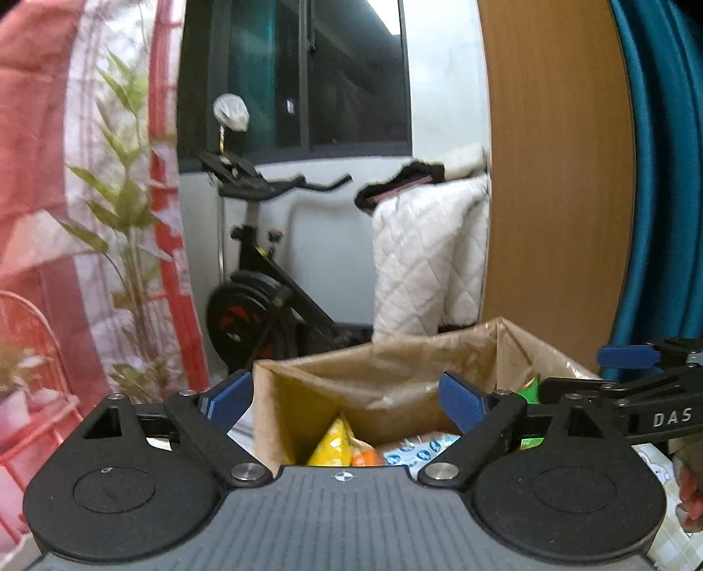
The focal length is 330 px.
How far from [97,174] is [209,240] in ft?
2.738

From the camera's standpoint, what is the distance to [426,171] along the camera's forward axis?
840 millimetres

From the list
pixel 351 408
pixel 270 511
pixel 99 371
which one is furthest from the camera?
pixel 99 371

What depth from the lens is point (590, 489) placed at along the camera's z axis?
0.043m

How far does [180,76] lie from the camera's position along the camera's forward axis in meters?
1.179

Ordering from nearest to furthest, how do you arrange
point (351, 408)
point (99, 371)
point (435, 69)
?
point (351, 408) < point (99, 371) < point (435, 69)

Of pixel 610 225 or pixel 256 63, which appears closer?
pixel 610 225

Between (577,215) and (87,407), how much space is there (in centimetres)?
120.6

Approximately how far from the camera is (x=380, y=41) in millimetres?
1075

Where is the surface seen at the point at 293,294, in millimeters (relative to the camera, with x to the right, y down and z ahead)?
(-183, -9, 1164)

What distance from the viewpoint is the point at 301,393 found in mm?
330

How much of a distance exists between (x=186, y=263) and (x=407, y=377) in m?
0.842

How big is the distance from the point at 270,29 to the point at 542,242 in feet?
5.365

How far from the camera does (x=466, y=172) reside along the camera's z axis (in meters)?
0.780

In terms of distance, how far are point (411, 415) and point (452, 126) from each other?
1.011 metres

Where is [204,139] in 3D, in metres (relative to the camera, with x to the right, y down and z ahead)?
(-0.713, -0.807, 1.429)

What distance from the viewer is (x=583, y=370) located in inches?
10.05

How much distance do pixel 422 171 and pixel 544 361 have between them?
69.6cm

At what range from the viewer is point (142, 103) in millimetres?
664

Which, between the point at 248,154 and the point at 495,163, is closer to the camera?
the point at 495,163

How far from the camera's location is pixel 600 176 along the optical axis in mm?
444

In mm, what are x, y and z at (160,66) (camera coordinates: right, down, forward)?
(-543, -678, 671)
